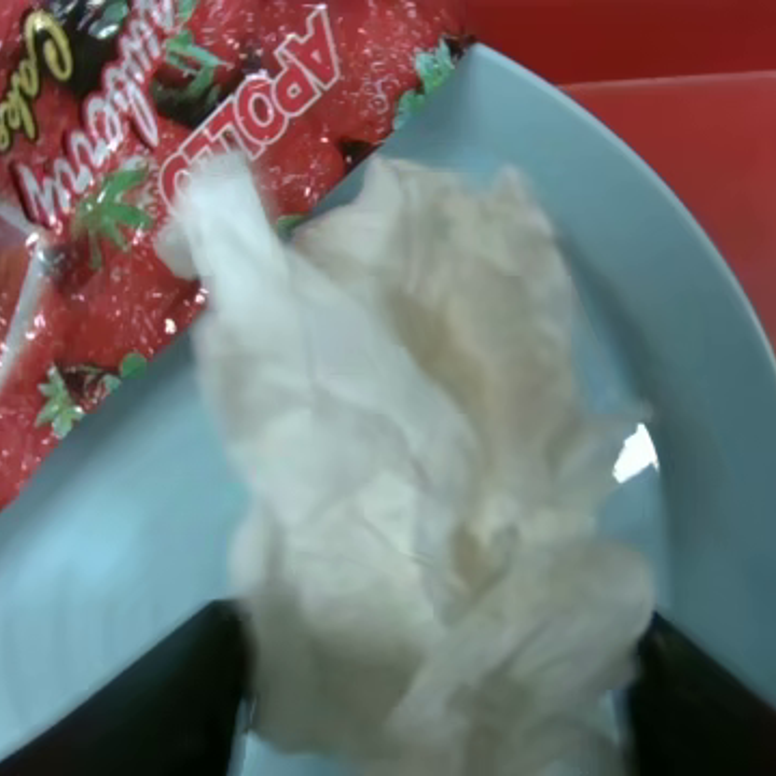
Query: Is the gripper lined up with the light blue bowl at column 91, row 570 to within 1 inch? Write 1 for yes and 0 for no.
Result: 0
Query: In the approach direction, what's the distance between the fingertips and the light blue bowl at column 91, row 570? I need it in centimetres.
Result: Looks like 1.3 centimetres.
